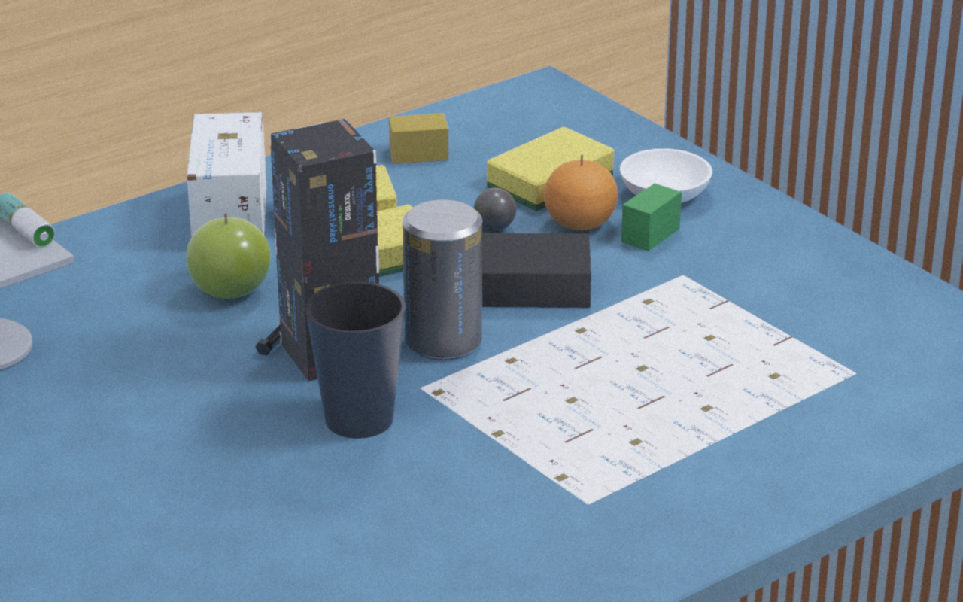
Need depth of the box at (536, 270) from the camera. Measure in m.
It's about 1.96 m away.

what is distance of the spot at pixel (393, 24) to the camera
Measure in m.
Estimated at 4.51 m.

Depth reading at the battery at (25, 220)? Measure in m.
1.86 m, roughly.

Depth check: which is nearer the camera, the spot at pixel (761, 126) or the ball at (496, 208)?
I'd say the ball at (496, 208).

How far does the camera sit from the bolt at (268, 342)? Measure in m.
Somewhere near 1.90 m.

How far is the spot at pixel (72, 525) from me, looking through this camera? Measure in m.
It's 1.70 m away.

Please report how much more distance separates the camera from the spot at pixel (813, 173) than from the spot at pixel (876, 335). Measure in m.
I'd say 0.45 m.

